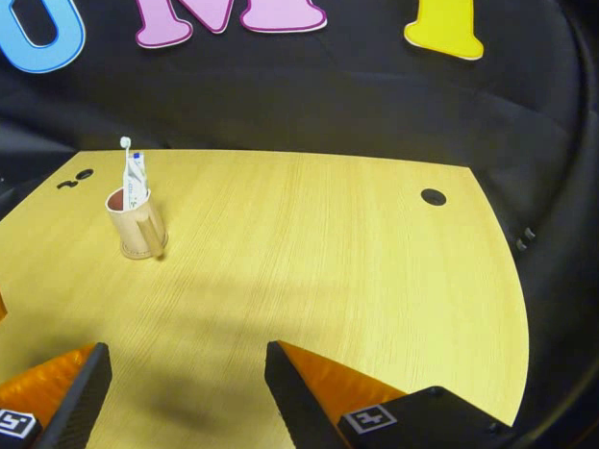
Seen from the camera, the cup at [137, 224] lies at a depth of 408 millimeters.
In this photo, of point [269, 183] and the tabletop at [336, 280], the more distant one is point [269, 183].
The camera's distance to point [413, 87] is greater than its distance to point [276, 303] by 143 millimeters.
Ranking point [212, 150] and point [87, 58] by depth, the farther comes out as point [212, 150].
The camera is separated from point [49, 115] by 594 millimeters.
